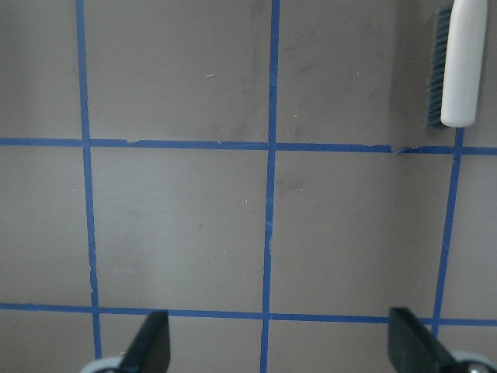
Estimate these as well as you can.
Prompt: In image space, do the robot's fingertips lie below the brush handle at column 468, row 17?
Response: yes

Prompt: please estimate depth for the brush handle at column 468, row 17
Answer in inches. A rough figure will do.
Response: ~15 inches

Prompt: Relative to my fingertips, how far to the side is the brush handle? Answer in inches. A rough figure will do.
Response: right 9 inches

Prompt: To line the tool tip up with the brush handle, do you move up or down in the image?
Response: up

